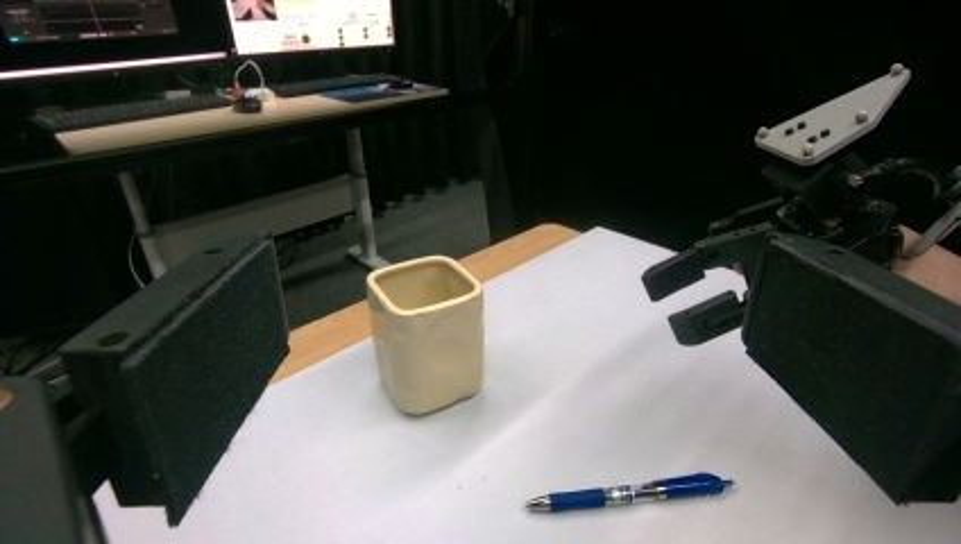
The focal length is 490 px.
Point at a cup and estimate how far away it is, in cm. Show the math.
Location: (424, 293)
Endpoints: (420, 260), (438, 406)
Apparent size = √((438 - 420)² + (406 - 260)²) = 147 px
True size ≈ 12.7 cm
Depth = focal length · true size / apparent size = 490 · 12.7 / 147 = 42.3 cm
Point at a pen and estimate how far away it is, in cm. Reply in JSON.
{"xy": [699, 483], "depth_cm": 34.0}
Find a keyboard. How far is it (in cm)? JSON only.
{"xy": [71, 119], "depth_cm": 113.1}
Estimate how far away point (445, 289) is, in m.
0.45
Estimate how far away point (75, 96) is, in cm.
148.9
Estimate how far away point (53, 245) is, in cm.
139.8
